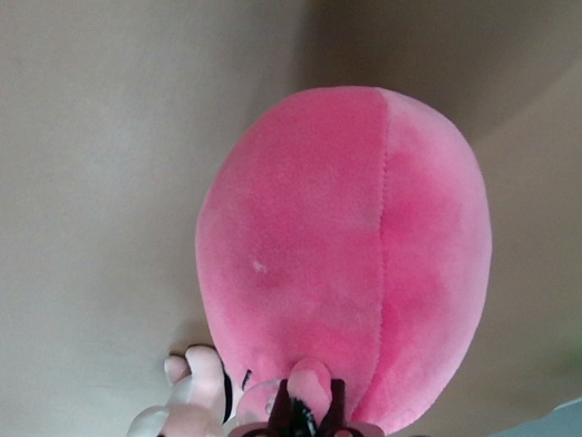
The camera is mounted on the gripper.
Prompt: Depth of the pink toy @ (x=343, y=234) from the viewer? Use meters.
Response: 0.152m

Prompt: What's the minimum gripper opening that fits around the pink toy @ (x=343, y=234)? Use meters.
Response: 0.120m

